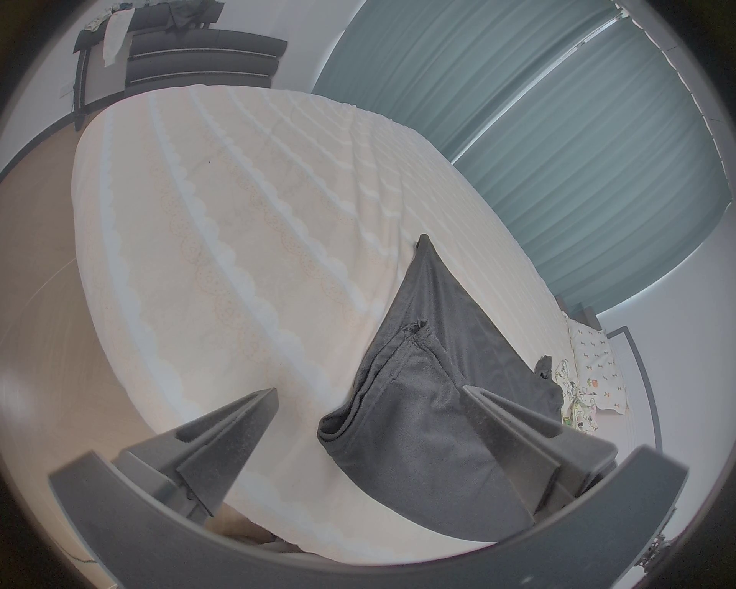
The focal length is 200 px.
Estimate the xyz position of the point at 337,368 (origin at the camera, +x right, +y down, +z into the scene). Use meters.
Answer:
(-0.021, 0.054, 0.140)

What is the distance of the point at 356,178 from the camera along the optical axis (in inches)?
11.03

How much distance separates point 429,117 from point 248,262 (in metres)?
1.713

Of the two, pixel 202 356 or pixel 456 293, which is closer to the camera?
pixel 202 356

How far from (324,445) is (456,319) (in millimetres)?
203

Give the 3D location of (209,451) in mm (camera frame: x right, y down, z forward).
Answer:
(-49, 49, 41)

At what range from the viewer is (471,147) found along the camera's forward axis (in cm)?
111.6

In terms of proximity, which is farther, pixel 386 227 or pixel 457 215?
pixel 457 215

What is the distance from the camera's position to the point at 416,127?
122.0cm

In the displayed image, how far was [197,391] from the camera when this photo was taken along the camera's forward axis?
0.087 meters

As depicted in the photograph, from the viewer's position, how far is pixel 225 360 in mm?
104

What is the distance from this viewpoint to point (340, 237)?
20.6 centimetres

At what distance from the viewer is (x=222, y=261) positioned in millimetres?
128

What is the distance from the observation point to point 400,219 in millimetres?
290

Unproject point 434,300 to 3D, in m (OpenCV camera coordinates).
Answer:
(0.079, 0.007, 0.227)

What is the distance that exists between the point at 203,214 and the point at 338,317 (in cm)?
14.7

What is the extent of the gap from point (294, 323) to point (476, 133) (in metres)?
1.676

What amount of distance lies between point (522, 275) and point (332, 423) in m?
0.862

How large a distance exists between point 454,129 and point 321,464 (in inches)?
69.43

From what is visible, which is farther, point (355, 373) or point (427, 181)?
point (427, 181)

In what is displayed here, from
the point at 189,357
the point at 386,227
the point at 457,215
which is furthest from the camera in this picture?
the point at 457,215

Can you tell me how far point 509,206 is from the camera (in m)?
1.204

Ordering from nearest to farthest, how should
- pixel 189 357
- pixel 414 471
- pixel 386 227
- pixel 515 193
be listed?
1. pixel 189 357
2. pixel 414 471
3. pixel 386 227
4. pixel 515 193
